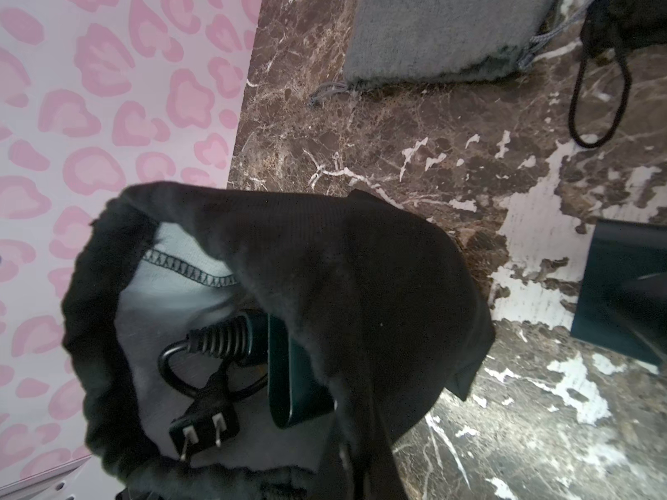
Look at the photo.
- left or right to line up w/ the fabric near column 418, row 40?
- right
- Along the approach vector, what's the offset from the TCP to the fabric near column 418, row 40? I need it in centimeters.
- about 24.7 cm
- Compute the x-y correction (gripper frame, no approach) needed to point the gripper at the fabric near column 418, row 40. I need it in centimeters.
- 5.7 cm right, 13.4 cm up
